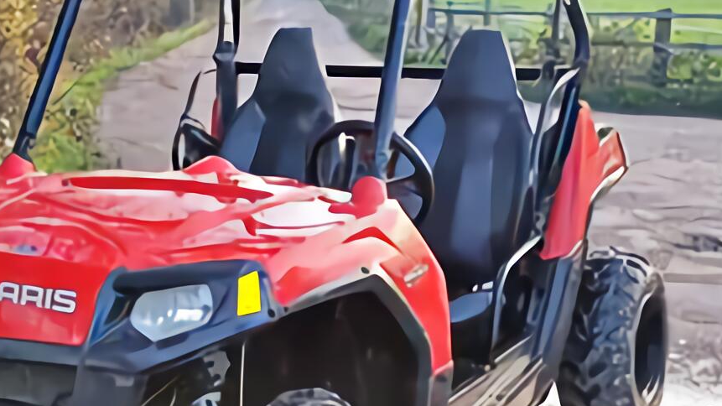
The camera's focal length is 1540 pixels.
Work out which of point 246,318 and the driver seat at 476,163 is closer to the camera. Point 246,318
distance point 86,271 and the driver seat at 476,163 1.70 metres
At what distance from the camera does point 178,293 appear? 3.39 metres
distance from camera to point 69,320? 3.33 metres
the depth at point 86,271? 3.35 metres
